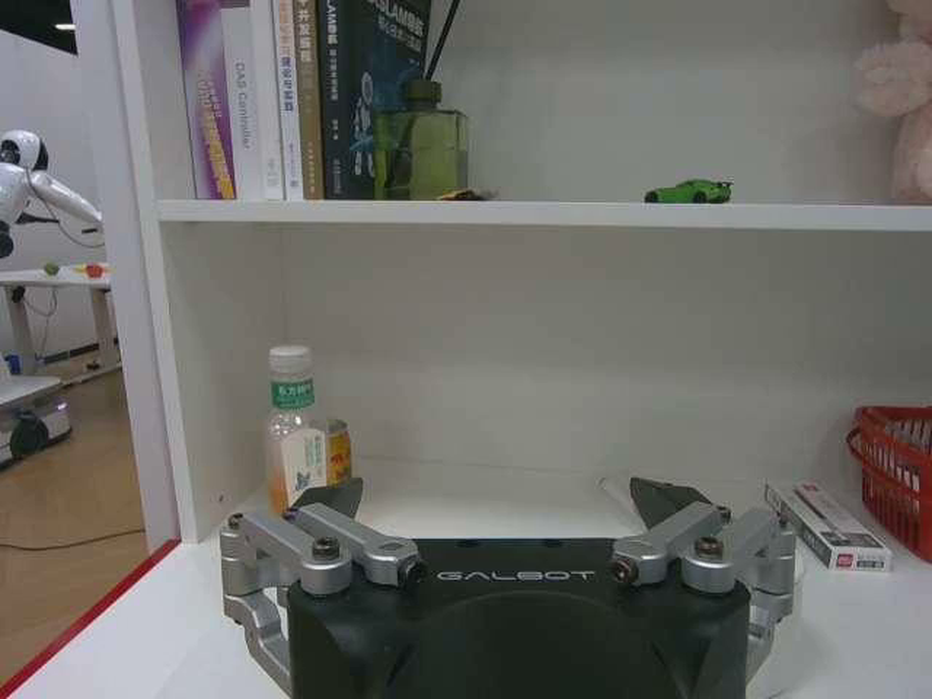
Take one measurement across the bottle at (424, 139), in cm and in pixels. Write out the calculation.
Actual size: about 9.4 cm
Opposite edges: (374, 139), (466, 139)
Size in the image = 466 - 374 = 92 px
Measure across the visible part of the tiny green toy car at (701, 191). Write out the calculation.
Actual size: about 7.4 cm
Opposite edges: (650, 191), (730, 191)
Size in the image = 730 - 650 = 80 px
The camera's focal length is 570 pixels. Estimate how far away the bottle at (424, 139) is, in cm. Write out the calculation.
Distance = focal length * actual size / size in the image = 570 * 9.4 / 92 = 58.2 cm
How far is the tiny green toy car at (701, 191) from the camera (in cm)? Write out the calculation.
Distance = focal length * actual size / size in the image = 570 * 7.4 / 80 = 52.7 cm
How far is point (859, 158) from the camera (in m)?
0.627
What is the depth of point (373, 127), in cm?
57.0
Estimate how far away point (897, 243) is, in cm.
63.9
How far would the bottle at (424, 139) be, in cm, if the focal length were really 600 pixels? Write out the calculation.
Distance = focal length * actual size / size in the image = 600 * 9.4 / 92 = 61.3 cm
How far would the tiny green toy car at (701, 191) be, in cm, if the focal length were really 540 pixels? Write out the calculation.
Distance = focal length * actual size / size in the image = 540 * 7.4 / 80 = 50.0 cm
